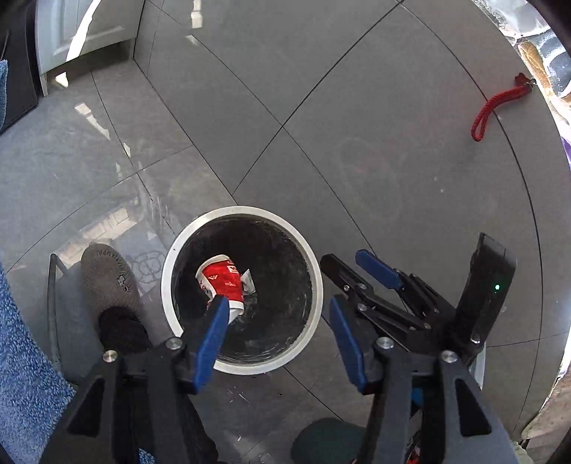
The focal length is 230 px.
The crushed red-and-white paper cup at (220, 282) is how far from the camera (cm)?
40.9 cm
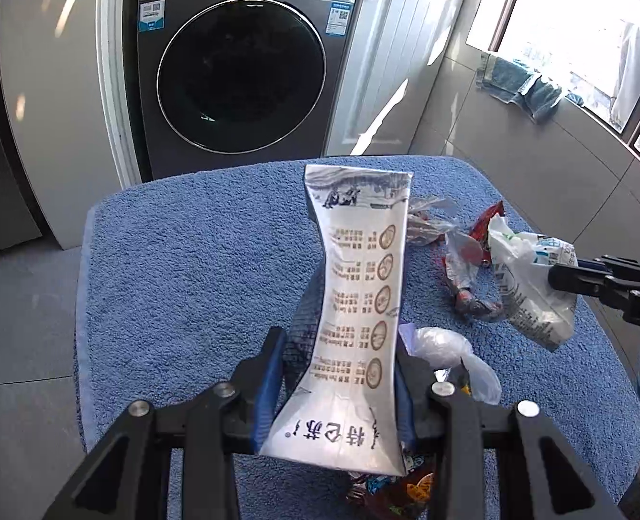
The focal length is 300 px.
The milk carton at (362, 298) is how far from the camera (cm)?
10.4 cm
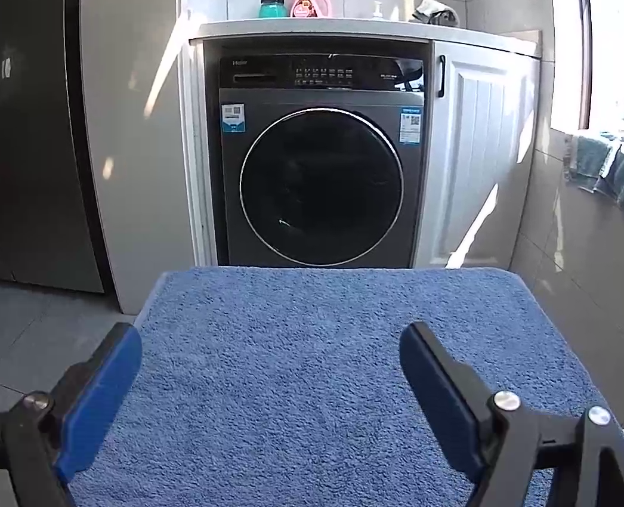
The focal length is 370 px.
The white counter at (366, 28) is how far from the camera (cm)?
87.8 cm
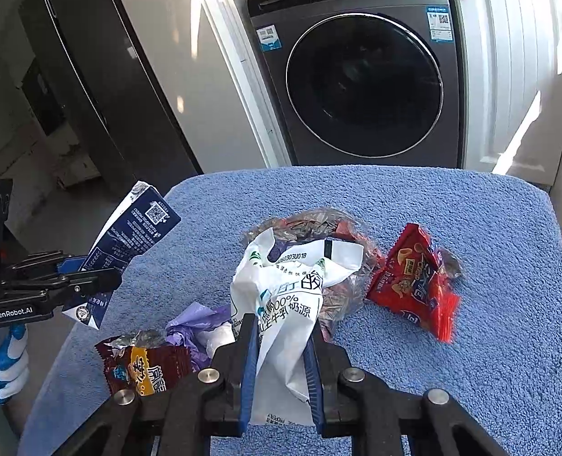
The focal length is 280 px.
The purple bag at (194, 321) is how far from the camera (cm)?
21.5 cm
